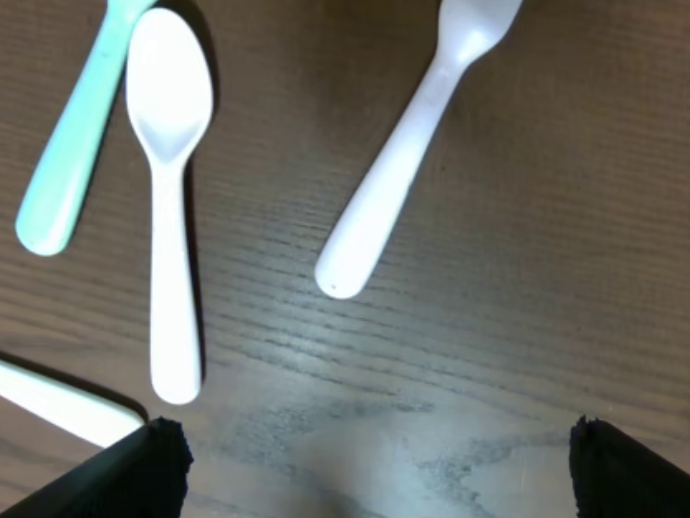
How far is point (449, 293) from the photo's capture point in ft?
0.737

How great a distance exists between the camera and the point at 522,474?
0.244 m

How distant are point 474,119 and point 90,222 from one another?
0.162 m

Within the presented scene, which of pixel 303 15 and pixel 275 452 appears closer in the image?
pixel 303 15

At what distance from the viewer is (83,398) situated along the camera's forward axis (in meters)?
0.246

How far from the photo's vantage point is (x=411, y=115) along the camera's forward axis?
0.671 feet

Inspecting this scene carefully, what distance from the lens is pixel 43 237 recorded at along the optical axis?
224mm

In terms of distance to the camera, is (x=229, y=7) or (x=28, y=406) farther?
(x=28, y=406)

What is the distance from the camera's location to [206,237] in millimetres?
227

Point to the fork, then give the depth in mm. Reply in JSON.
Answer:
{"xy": [419, 126], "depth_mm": 205}

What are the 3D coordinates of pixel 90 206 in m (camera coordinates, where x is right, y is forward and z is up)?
(-0.105, 0.227, 0.022)

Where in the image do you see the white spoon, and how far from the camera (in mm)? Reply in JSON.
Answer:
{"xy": [167, 194], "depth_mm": 216}

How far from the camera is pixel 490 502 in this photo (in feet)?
0.818

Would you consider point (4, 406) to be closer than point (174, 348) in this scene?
No

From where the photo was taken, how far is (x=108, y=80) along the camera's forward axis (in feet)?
0.683

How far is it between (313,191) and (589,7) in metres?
0.125

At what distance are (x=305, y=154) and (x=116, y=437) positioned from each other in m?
0.155

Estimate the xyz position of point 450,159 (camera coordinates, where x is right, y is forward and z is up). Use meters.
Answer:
(0.042, 0.211, 0.039)

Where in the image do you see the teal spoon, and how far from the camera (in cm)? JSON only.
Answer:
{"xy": [90, 111], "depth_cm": 21.1}

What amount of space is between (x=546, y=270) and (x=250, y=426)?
0.149 meters
